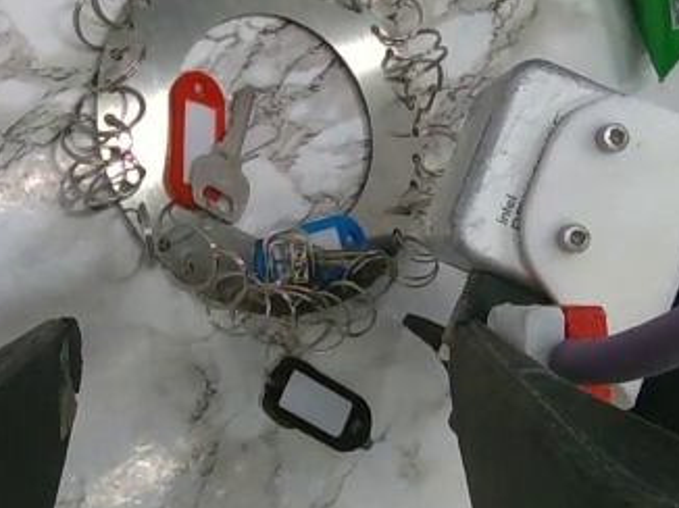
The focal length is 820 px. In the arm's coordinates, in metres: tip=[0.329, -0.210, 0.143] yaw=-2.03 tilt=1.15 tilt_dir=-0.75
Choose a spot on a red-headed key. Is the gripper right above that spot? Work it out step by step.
Red-headed key: at (196, 121)
Spot straight below the gripper: (57, 360)
Offset right in the picture ≈ 0.043 m
Offset up in the picture ≈ 0.083 m
Picture right, in the arm's axes = (cos(yaw), sin(yaw)) = (cos(-2.03), sin(-2.03)) = (-0.443, -0.896)
Picture up, in the arm's axes = (-sin(yaw), cos(yaw)) = (0.896, -0.443)
Move = offset right × picture right + offset up × picture up = 0.043 × (-0.443, -0.896) + 0.083 × (0.896, -0.443) = (0.055, -0.075) m
Target = tip + move = (0.329, -0.210) + (0.055, -0.075) = (0.384, -0.285) m
Length of the move = √(0.055² + (-0.075)²) = 0.093 m
Lined up (within 0.02 m)? 0.093 ≥ 0.02, so no
